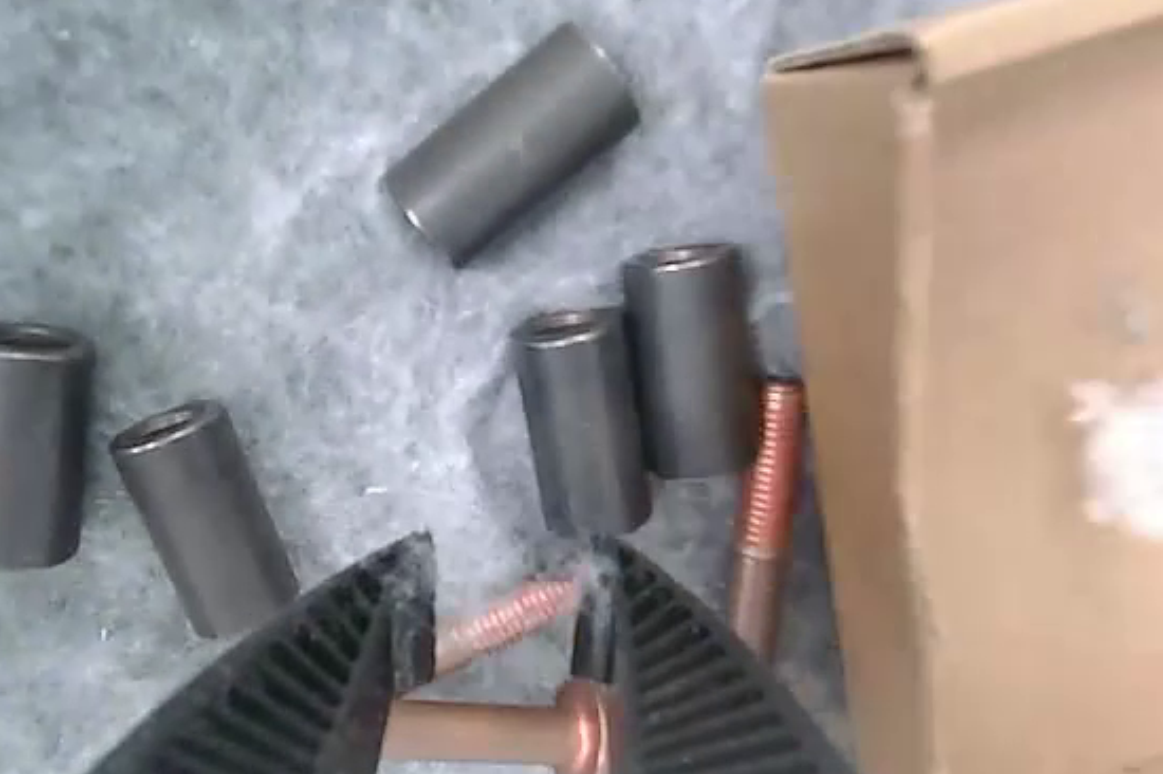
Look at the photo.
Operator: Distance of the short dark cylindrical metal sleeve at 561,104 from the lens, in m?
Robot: Around 0.132 m
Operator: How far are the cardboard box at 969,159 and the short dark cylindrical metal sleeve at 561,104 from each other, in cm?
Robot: Around 6.6 cm
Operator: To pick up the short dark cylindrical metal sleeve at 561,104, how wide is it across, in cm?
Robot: Around 1.6 cm
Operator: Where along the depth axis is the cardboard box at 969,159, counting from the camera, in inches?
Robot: Around 5.8 in
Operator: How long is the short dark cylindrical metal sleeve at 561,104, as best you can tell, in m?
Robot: Around 0.035 m
